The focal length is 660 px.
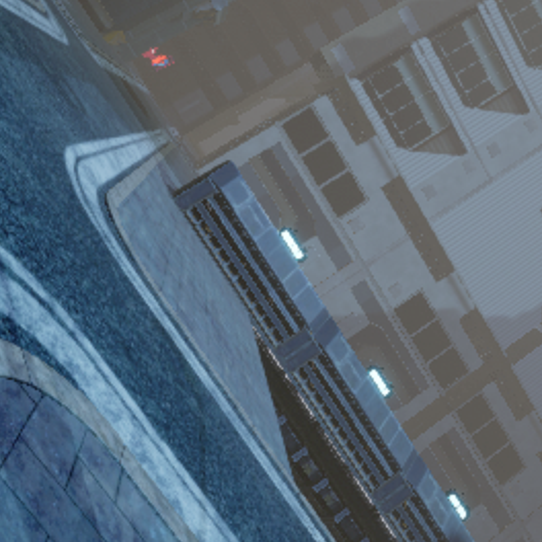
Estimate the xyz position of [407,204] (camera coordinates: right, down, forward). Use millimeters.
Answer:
(10706, -5243, 49635)

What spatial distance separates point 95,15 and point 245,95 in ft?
80.7

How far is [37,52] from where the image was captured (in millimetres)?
12651

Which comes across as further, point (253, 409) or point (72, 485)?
point (253, 409)

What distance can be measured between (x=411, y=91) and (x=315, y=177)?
9551 mm

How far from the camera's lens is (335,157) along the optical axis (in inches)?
1805

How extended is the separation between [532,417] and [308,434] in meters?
36.4

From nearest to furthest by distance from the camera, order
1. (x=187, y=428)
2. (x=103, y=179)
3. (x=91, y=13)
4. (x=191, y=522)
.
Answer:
1. (x=191, y=522)
2. (x=187, y=428)
3. (x=103, y=179)
4. (x=91, y=13)

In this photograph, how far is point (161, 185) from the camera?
18.8 m

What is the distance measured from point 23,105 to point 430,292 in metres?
42.6

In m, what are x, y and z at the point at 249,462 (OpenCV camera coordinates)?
(-0.17, 2.35, 8.91)

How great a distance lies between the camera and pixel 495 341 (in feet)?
163

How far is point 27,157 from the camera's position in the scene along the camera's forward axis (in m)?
7.71

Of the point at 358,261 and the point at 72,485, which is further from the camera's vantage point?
the point at 358,261

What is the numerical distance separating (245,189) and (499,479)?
139 feet

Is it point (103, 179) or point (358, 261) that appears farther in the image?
point (358, 261)

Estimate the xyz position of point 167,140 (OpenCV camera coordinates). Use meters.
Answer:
(-5.13, -6.97, 35.21)

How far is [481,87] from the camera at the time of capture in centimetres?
4623

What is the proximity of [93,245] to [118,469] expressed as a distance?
3581 millimetres

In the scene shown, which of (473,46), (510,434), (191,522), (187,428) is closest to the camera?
(191,522)

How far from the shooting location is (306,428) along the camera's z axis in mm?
22103

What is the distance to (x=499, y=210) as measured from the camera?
47.8 metres

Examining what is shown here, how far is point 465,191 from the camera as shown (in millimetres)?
47239
